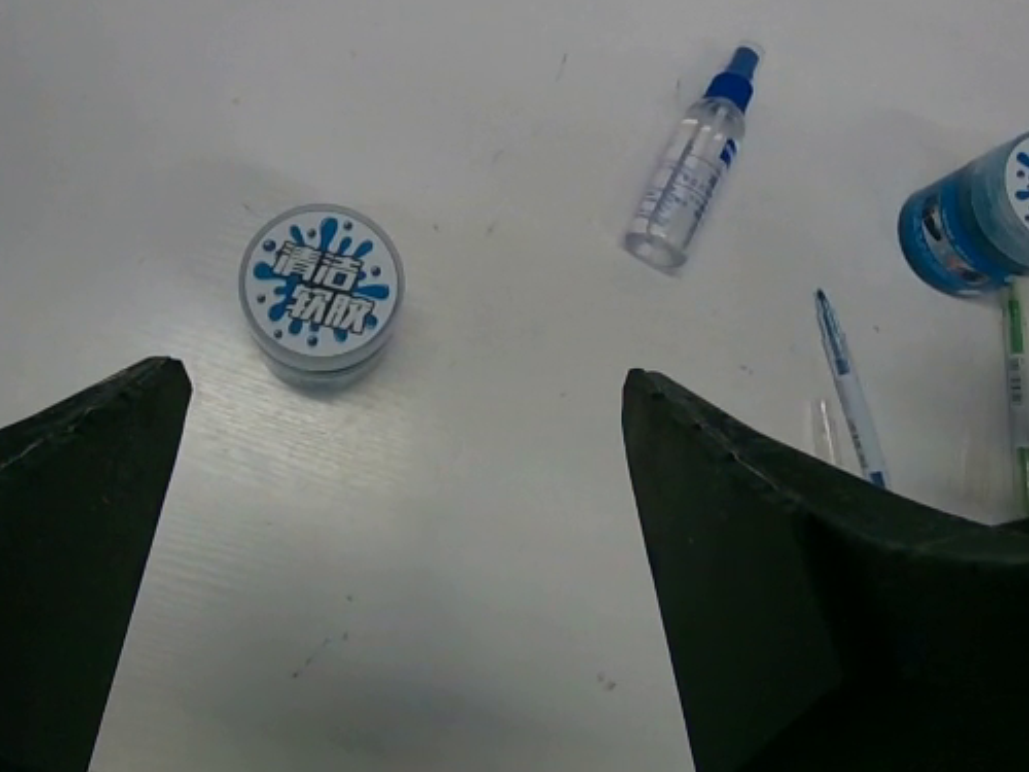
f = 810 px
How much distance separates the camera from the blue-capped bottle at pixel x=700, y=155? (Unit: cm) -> about 39.3 cm
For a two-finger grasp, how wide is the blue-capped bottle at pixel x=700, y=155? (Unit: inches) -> about 1.2 in
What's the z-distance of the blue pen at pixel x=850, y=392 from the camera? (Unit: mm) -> about 398 mm
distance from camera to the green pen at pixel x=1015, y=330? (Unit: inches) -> about 16.4 in
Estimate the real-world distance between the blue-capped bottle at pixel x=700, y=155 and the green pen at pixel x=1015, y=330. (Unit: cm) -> about 19.6 cm
